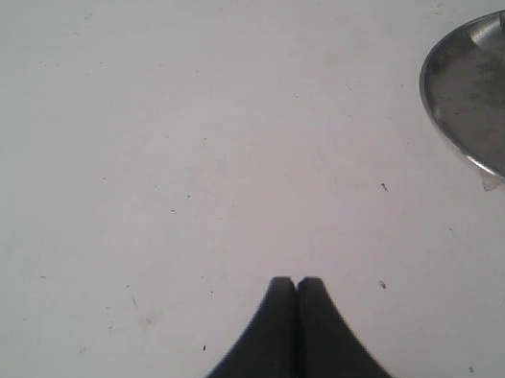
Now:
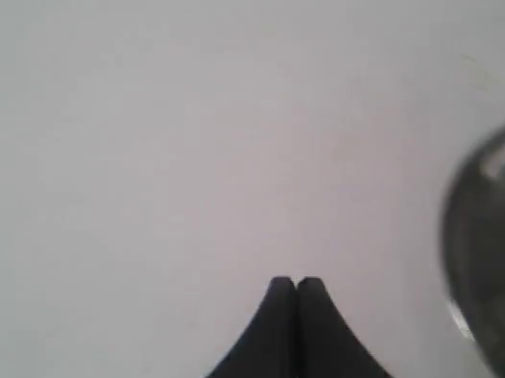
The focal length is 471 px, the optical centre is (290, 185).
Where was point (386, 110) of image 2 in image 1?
[357, 26]
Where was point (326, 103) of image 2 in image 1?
[305, 27]
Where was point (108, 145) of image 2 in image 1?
[115, 68]
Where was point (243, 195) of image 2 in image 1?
[235, 84]
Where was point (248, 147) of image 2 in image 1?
[238, 58]
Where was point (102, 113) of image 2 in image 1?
[109, 51]
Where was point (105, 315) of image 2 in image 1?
[117, 162]
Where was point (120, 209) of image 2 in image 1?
[127, 102]
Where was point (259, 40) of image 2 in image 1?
out of view
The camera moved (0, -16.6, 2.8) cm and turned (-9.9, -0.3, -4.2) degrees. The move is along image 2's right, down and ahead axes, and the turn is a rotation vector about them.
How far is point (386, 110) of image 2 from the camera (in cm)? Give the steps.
In image 1: (357, 26)
Lens distortion: small
Without the rotation = (357, 26) rotated by (9.9, 0.3, 4.2) degrees = (380, -65)
Disparity in y = -65 - 110 = -175 px
Pixels from centre = -65 - 185 = -250 px
Depth = (focal length * move down - pixels from centre * move ahead) / disparity = (471 * (-16.6) - (-250) * 2.8) / (-175) = (-7818.6 - (-700)) / (-175) = -7118.6 / (-175) = 40.7 cm
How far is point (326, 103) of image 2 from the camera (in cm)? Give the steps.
In image 1: (305, 27)
Lens distortion: small
Without the rotation = (305, 27) rotated by (9.9, 0.3, 4.2) degrees = (324, -68)
Disparity in y = -68 - 103 = -171 px
Pixels from centre = -68 - 185 = -253 px
Depth = (focal length * move down - pixels from centre * move ahead) / disparity = (471 * (-16.6) - (-253) * 2.8) / (-171) = (-7818.6 - (-708.4)) / (-171) = -7110.2 / (-171) = 41.6 cm
